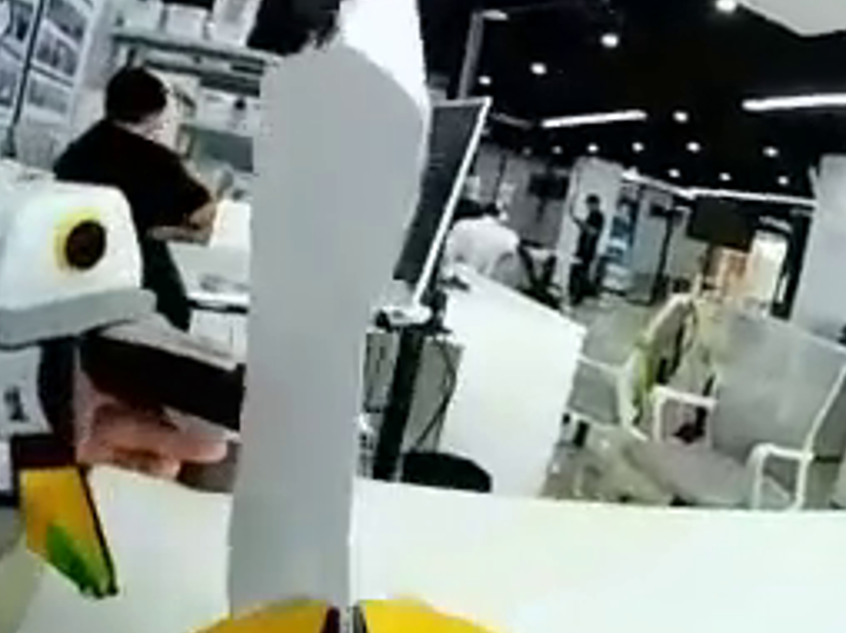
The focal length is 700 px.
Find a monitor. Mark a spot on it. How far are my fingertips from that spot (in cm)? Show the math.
Where the fingertips would meet: at (399, 576), depth: about 12.8 cm
Monitor: at (454, 128), depth: about 78.4 cm
Ahead = object depth - fingertip depth = 78.4 - 12.8 = 65.6 cm
Right of the fingertips: about 11.9 cm
Down from the fingertips: about -24.1 cm
Straight-line distance = sqrt(ahead^2 + right^2 + down^2) = sqrt(65.6^2 + 11.9^2 + (-24.1)^2) = 70.9 cm
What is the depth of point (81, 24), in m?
3.910
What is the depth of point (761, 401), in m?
2.230
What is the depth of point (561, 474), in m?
2.695
